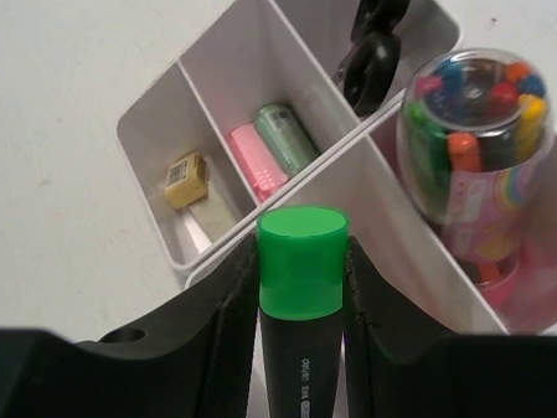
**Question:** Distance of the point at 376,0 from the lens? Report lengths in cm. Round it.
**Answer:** 20 cm

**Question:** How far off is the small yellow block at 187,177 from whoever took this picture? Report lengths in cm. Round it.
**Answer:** 29 cm

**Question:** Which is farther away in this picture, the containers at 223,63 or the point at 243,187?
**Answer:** the point at 243,187

